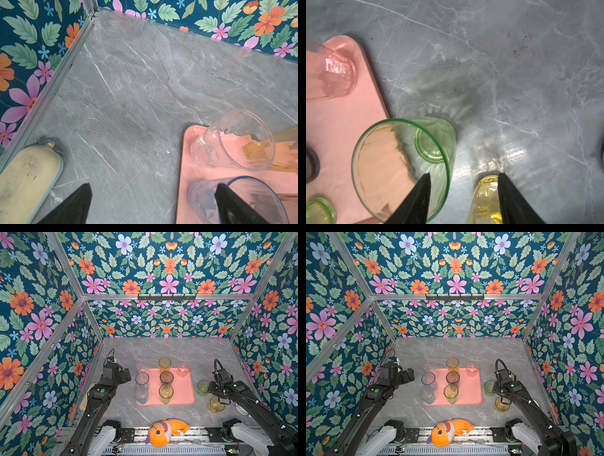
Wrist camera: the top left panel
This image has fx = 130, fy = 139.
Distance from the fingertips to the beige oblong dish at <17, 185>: 25 cm.
